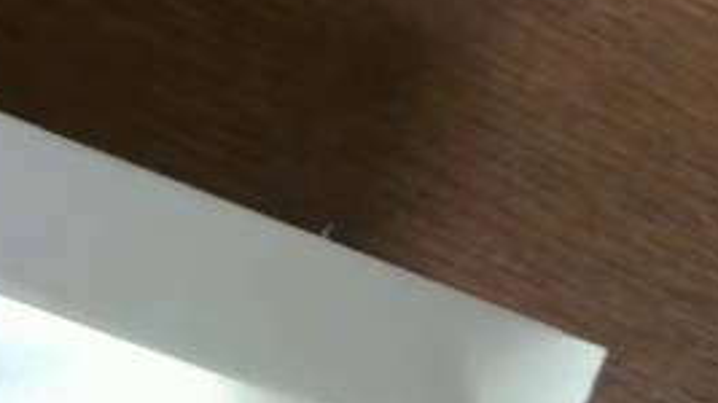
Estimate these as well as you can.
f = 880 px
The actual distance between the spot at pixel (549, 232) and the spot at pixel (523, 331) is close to 2.0 inches.
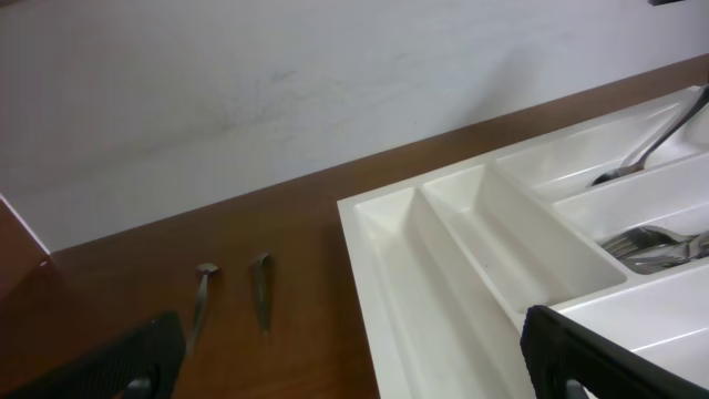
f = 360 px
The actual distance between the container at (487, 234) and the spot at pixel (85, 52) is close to 23.4 inches.
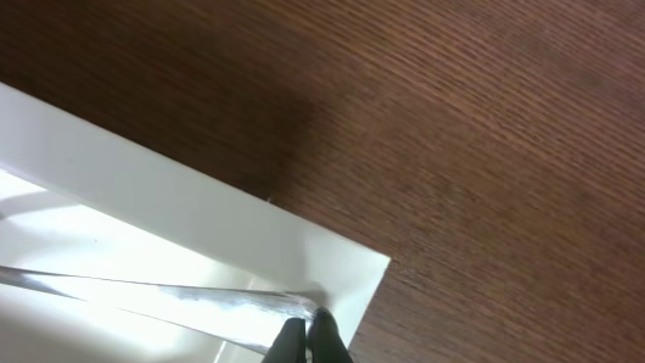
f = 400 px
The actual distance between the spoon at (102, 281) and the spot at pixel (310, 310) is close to 3.4 inches.
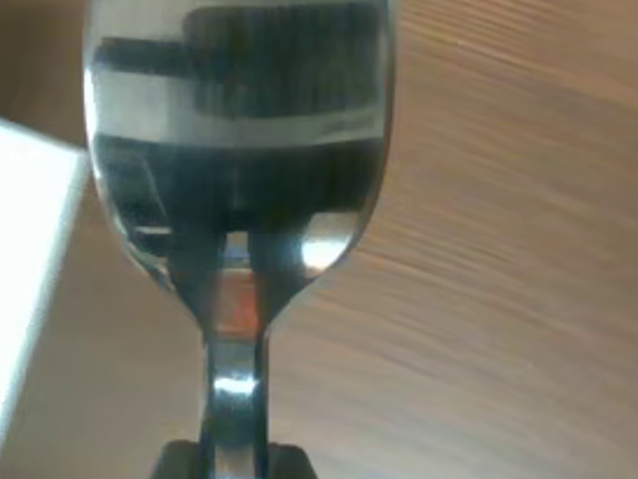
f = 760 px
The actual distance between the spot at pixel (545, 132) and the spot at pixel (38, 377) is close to 7.4 inches.
